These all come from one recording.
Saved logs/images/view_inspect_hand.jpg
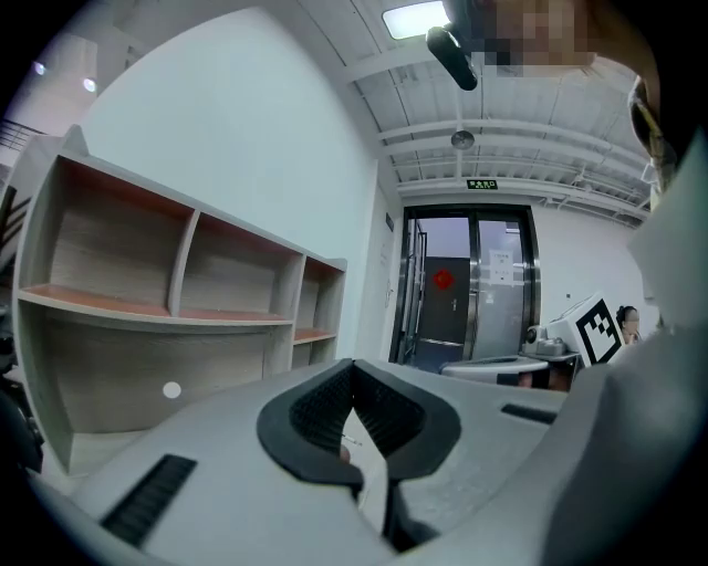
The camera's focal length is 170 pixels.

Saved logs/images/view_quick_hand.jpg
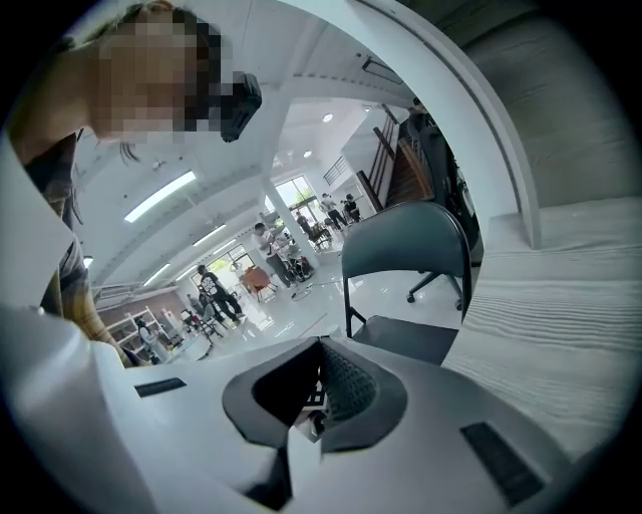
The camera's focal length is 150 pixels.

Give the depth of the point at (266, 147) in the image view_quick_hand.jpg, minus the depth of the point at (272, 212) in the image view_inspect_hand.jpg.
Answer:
192 cm
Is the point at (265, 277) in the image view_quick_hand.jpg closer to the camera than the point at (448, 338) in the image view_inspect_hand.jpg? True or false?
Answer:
false
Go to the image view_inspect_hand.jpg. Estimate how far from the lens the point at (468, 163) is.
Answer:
about 150 cm
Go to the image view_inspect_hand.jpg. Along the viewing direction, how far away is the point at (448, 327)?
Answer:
about 220 cm
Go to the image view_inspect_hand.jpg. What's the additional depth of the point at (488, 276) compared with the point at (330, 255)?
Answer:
about 101 cm
